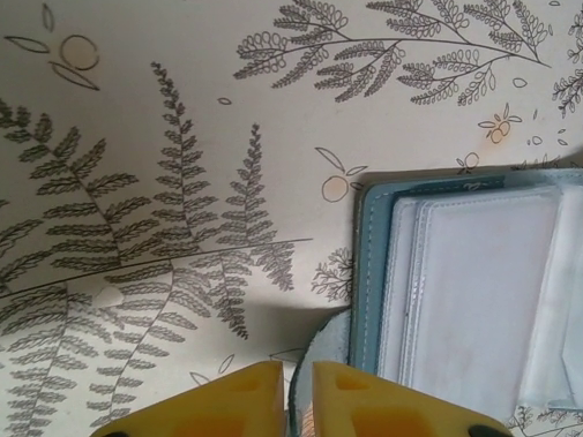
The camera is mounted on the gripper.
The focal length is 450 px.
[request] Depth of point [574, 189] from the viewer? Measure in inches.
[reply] ~6 inches.
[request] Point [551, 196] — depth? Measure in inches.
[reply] ~6 inches.
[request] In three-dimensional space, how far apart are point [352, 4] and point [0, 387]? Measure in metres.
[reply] ~0.13 metres.
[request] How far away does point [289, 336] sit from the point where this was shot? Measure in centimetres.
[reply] ~14 centimetres.
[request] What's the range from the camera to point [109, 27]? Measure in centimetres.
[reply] ~10 centimetres.
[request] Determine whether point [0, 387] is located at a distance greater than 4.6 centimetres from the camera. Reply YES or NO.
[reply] YES.
